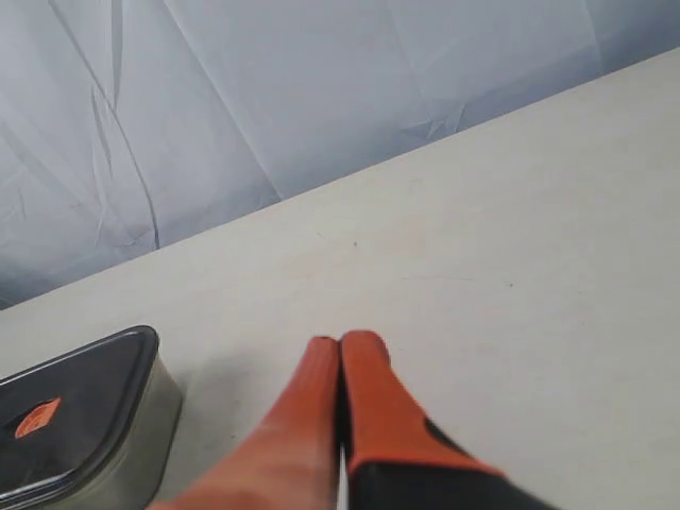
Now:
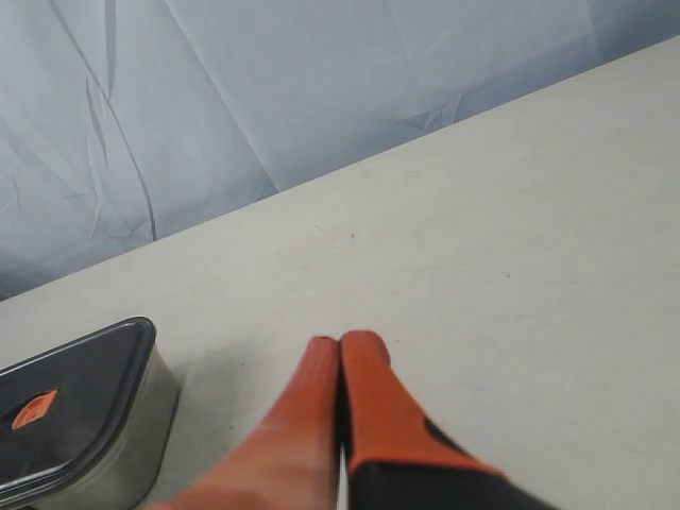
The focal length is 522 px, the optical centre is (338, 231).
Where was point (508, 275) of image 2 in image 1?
[512, 284]
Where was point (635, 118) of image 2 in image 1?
[638, 128]
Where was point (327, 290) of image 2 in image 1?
[331, 299]
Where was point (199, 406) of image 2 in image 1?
[201, 415]
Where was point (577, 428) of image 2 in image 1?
[583, 439]
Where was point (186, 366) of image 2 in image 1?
[188, 375]
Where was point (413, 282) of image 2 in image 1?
[417, 291]
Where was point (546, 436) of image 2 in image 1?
[552, 446]
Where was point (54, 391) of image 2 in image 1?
[57, 400]
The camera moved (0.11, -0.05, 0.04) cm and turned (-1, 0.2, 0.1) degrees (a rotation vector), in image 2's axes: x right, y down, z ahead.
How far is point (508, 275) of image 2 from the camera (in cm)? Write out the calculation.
Same point in image 1: (512, 284)
Lens distortion: small
Corrected for the turn = (512, 284) rotated by (1, -0.2, -0.1) degrees = (510, 274)
Parallax in x = 510 - 508 = 2 px, too small to triangulate
Estimated depth ≈ 39.4 cm
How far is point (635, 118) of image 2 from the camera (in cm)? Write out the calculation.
Same point in image 1: (638, 128)
Lens distortion: small
Corrected for the turn = (638, 128) rotated by (1, -0.2, -0.1) degrees = (636, 118)
Parallax in x = 636 - 635 = 1 px, too small to triangulate
Estimated depth ≈ 50.3 cm
